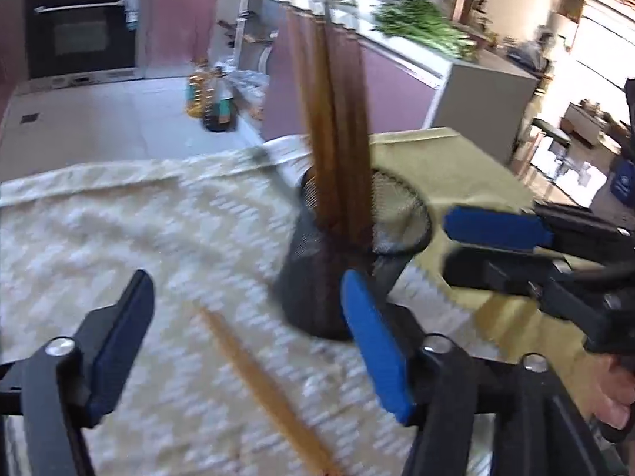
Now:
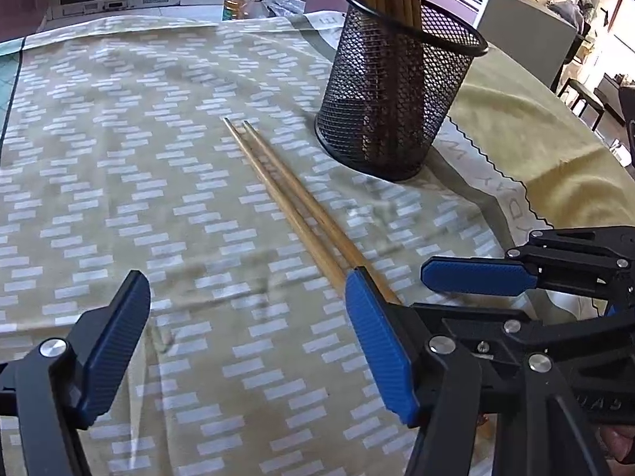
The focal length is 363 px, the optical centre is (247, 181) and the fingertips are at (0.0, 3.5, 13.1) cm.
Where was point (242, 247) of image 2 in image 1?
[218, 423]
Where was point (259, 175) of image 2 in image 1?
[227, 357]
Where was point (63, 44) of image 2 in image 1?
[34, 202]
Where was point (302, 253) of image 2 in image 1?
[266, 424]
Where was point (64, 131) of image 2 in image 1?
[51, 314]
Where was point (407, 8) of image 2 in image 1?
[359, 200]
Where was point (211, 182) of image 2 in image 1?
[187, 366]
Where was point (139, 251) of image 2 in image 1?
[135, 435]
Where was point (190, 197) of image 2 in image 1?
[171, 383]
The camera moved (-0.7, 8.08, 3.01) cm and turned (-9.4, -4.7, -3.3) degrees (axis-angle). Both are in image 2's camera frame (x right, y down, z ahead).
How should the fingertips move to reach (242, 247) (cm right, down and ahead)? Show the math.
Same point in image 1: (218, 423)
Lens distortion: too large to triangulate
Estimated depth ≈ 17.1 cm
Right of the camera = (x - centre x) · depth / focal length = (242 - 247) · 17.1 / 363 = -0.2 cm
Down from the camera = (y - centre y) · depth / focal length = (247 - 181) · 17.1 / 363 = 3.1 cm
From the fingertips = (right, down, depth) - fingertips = (-0.2, 3.1, 17.1) - (0.0, 3.5, 13.1) = (-0.2, -0.4, 4.0) cm
Between the fingers? no
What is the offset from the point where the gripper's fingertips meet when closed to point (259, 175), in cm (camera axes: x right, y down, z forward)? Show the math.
Same point in image 1: (227, 357)
Lens distortion: too large to triangulate
Estimated depth ≈ 20.4 cm
Right of the camera = (x - centre x) · depth / focal length = (259 - 247) · 20.4 / 363 = 0.7 cm
Down from the camera = (y - centre y) · depth / focal length = (175 - 181) · 20.4 / 363 = -0.3 cm
From the fingertips = (right, down, depth) - fingertips = (0.7, -0.3, 20.4) - (0.0, 3.5, 13.1) = (0.7, -3.8, 7.3) cm
Between the fingers? no
